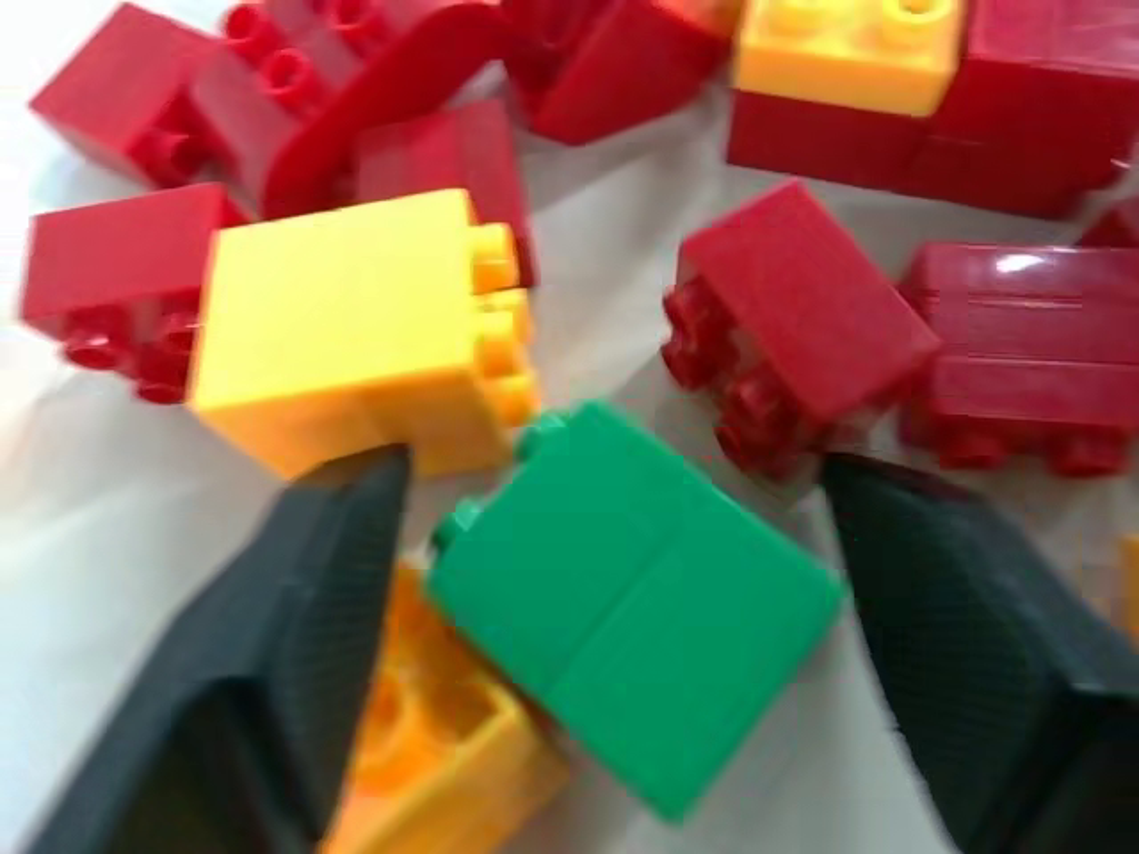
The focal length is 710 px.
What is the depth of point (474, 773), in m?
0.08
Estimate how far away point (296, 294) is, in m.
0.09
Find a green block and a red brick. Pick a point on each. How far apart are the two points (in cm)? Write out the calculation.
Green block: at (634, 623), depth ≈ 8.1 cm
Red brick: at (799, 338), depth ≈ 9.1 cm
Gap across the image ≈ 4.1 cm
Depth gap = 9.1 − 8.1 = 1.0 cm
Distance = √(gap across the image² + depth gap²) = √(4.1² + 1.0²) = 4.2 cm
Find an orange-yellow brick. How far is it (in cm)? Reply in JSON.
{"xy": [438, 737], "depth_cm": 8.4}
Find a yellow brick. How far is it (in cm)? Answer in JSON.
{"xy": [356, 330], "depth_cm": 9.1}
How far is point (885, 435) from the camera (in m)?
0.11
